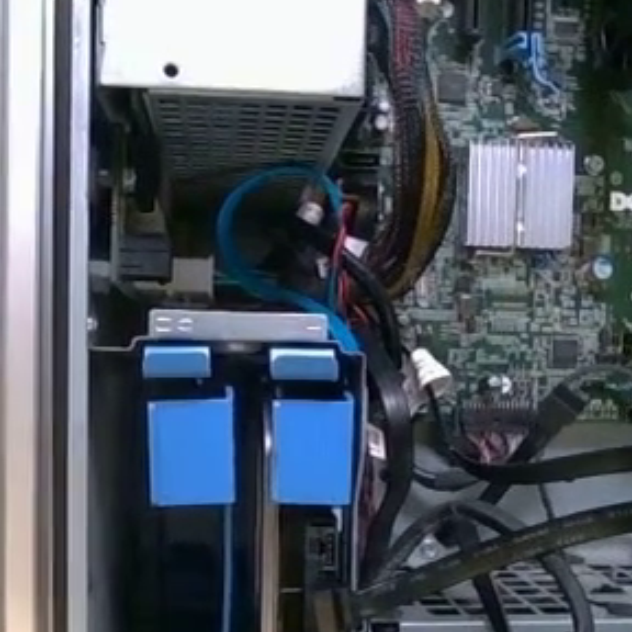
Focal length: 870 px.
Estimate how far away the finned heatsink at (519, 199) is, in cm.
35.0
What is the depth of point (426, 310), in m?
0.353
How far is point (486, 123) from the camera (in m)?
0.350
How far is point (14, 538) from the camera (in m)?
0.363
